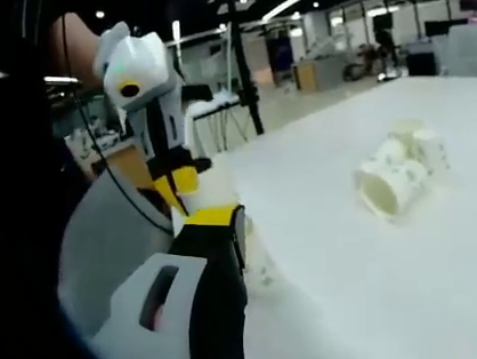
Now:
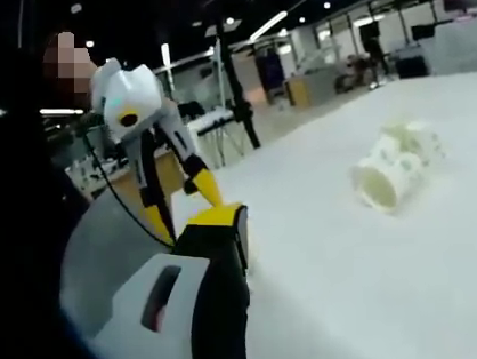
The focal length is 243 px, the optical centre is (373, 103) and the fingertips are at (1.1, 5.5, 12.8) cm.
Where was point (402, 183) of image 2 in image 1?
[405, 192]
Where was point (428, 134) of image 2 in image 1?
[435, 144]
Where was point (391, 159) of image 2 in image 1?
[396, 166]
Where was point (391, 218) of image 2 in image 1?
[392, 226]
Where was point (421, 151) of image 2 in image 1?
[426, 160]
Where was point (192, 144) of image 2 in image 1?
[182, 135]
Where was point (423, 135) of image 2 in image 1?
[430, 145]
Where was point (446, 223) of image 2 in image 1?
[446, 237]
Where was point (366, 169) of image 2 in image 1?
[370, 175]
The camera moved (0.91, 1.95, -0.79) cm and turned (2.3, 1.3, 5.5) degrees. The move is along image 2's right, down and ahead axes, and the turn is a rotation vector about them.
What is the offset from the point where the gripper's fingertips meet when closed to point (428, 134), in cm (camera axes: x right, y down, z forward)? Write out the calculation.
Same point in image 1: (435, 144)
Lens distortion: small
Corrected for the turn = (435, 144) rotated by (-2.3, -1.3, -5.5) degrees = (434, 148)
Disparity in y = 148 - 134 = 14 px
Pixels from centre = 148 - 103 = 45 px
Depth = (focal length · move down - pixels from centre · move ahead) / disparity = (243 · 1.95 - 45 · (-0.79)) / 14 = (473.85 - (-35.55)) / 14 = 509.4 / 14 = 36.4 cm
Right of the camera ≈ 8.5 cm
Down from the camera ≈ 4.8 cm
From the fingertips = (right, down, depth) - fingertips = (8.5, 4.8, 36.4) - (1.1, 5.5, 12.8) = (7.4, -0.7, 23.6) cm
Between the fingers? no
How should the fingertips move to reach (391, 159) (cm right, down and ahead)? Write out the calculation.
Same point in image 1: (396, 166)
Lens distortion: small
Corrected for the turn = (396, 166) rotated by (-2.3, -1.3, -5.5) degrees = (397, 174)
Disparity in y = 174 - 159 = 15 px
Pixels from centre = 174 - 103 = 71 px
Depth = (focal length · move down - pixels from centre · move ahead) / disparity = (243 · 1.95 - 71 · (-0.79)) / 15 = (473.85 - (-56.09)) / 15 = 529.94 / 15 = 35.3 cm
Right of the camera ≈ 2.8 cm
Down from the camera ≈ 8.3 cm
From the fingertips = (right, down, depth) - fingertips = (2.8, 8.3, 35.3) - (1.1, 5.5, 12.8) = (1.7, 2.8, 22.5) cm
Between the fingers? no
